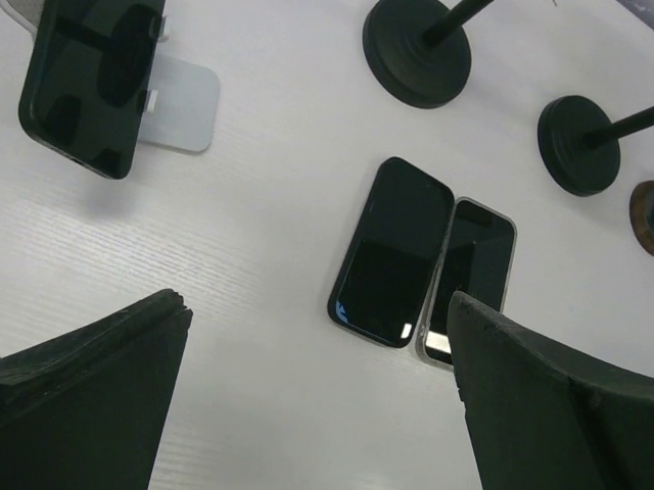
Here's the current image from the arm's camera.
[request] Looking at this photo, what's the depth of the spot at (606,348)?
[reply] 454 millimeters.
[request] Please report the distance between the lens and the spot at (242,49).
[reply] 349 millimeters.
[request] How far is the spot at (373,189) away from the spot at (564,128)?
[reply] 242 millimeters.
